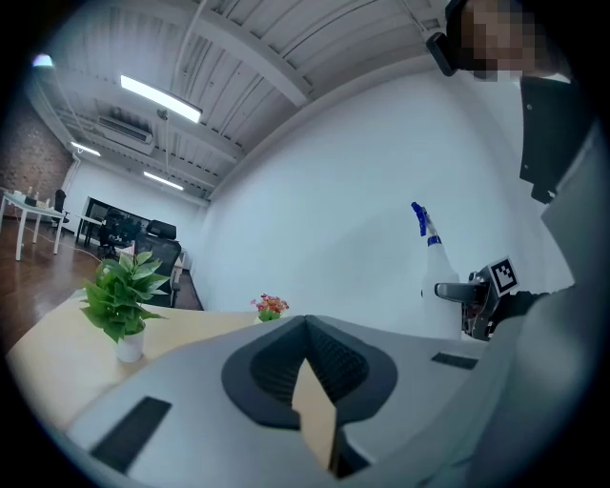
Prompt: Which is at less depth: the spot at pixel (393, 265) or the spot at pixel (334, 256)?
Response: The spot at pixel (393, 265)

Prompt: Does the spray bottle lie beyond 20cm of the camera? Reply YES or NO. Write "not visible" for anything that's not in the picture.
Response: YES

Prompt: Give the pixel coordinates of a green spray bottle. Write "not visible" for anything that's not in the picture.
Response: not visible

